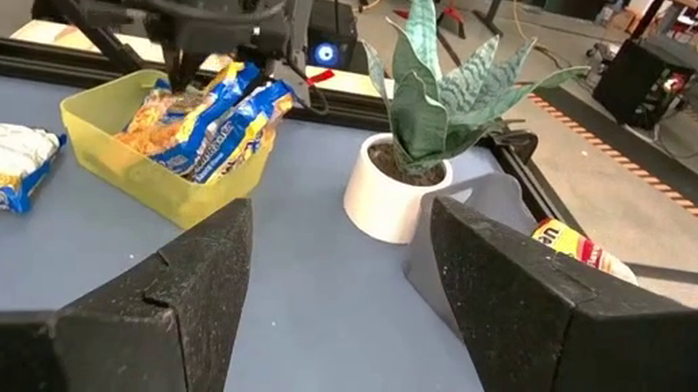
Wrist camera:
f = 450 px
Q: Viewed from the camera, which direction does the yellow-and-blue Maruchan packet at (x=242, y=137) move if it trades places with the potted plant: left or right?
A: right
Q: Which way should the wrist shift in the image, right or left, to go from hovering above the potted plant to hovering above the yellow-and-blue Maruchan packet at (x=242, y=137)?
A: left
